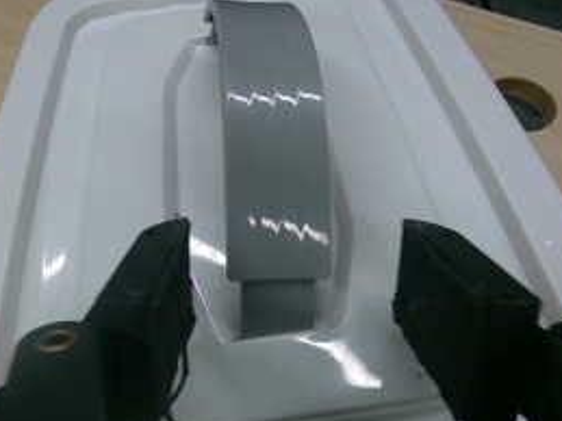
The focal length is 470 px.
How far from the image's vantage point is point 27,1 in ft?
1.332

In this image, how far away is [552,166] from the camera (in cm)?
31.9

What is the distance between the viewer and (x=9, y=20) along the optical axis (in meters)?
0.395

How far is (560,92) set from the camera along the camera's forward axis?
34.9cm

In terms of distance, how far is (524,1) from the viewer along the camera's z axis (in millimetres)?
1297
